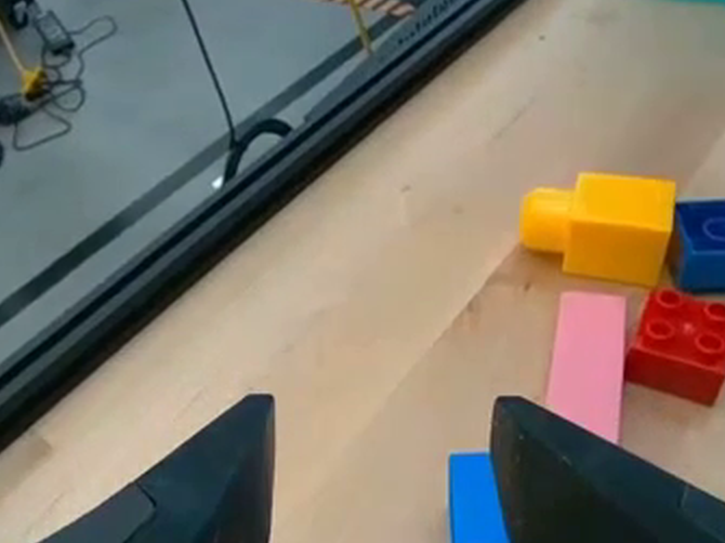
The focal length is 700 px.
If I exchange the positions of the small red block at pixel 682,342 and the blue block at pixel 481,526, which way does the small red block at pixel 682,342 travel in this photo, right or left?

left

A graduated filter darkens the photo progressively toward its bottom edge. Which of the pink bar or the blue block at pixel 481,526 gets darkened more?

the blue block

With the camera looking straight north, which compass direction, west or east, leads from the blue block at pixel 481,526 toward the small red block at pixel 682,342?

east

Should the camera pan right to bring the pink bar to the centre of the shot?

yes

